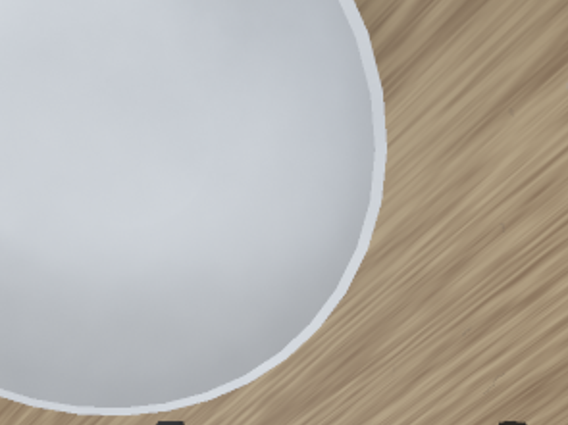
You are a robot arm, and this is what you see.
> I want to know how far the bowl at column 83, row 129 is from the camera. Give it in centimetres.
about 18.1 centimetres
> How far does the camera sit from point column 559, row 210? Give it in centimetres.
about 19.1 centimetres
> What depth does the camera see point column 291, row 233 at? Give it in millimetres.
about 178 millimetres
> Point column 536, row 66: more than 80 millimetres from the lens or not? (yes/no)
yes
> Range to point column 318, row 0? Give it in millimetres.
about 141 millimetres
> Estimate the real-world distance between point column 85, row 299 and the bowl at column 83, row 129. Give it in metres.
about 0.058 metres
